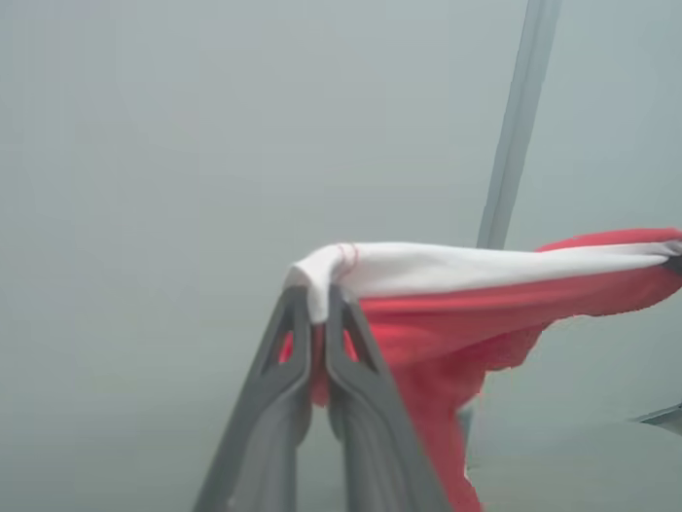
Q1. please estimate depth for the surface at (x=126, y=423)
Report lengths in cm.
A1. The distance between the lens and the surface at (x=126, y=423) is 47.3 cm.

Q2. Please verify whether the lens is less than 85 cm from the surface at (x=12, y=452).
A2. Yes.

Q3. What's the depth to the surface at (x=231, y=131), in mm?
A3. From the lens, the surface at (x=231, y=131) is about 440 mm away.

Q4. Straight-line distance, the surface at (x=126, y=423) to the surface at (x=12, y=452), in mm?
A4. The distance from the surface at (x=126, y=423) to the surface at (x=12, y=452) is 104 mm.

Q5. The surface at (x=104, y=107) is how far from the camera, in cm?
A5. The surface at (x=104, y=107) is at a depth of 38.6 cm.

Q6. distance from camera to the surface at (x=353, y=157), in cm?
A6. From the lens, the surface at (x=353, y=157) is about 50.8 cm away.

